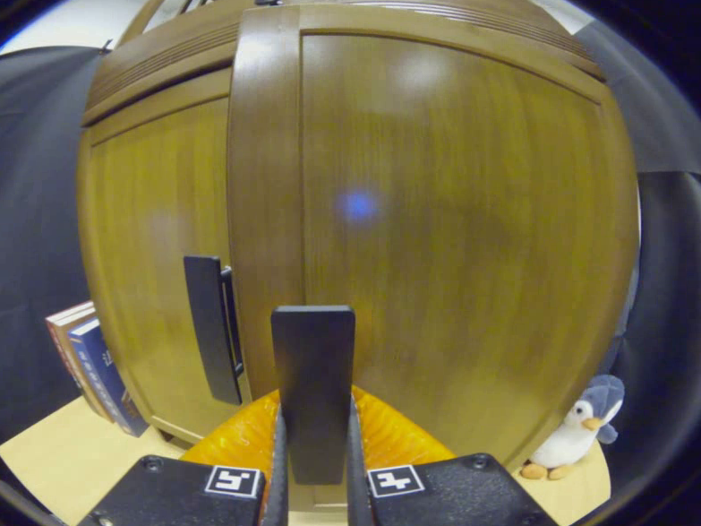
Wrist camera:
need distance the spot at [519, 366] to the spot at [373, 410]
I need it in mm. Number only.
138

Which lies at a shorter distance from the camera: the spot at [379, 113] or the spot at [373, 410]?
spot at [373, 410]

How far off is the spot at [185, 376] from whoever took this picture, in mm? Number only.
261

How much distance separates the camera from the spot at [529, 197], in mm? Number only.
149

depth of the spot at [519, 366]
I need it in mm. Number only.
179

